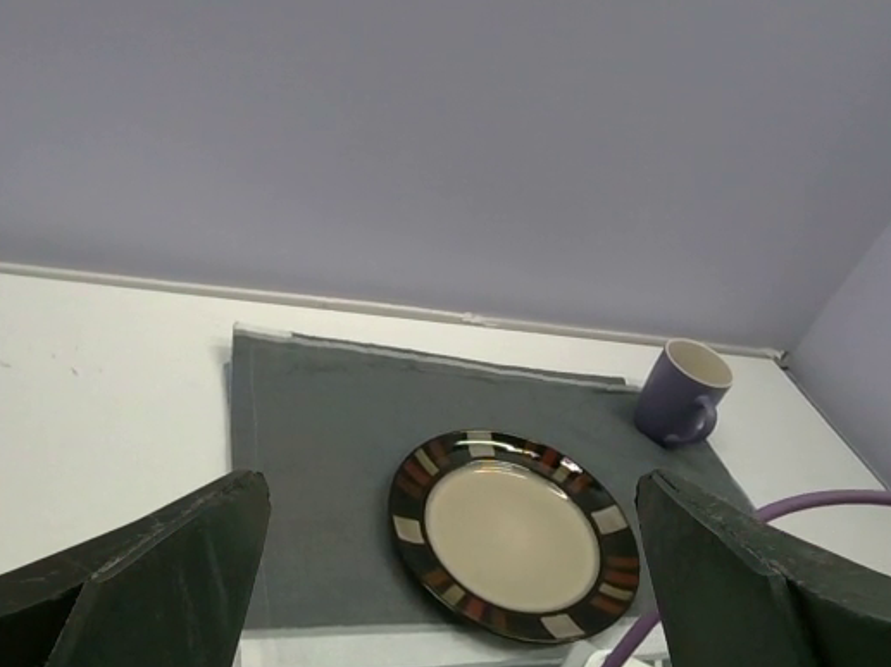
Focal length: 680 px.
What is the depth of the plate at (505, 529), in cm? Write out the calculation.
Actual size: about 22.0 cm
Edge pixels: (394, 476), (633, 595)
Size in the image = sqrt((633 - 394)^2 + (595 - 476)^2) = 267 px
Distance = focal length * actual size / size in the image = 680 * 22.0 / 267 = 56.0 cm
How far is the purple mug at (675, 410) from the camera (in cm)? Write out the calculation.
Actual size: about 11.8 cm
Edge pixels: (659, 444), (707, 348)
Size in the image = sqrt((707 - 659)^2 + (444 - 348)^2) = 107 px
Distance = focal length * actual size / size in the image = 680 * 11.8 / 107 = 75.0 cm
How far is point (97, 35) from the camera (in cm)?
54.9
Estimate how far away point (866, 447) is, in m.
0.940
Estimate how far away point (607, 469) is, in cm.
68.2
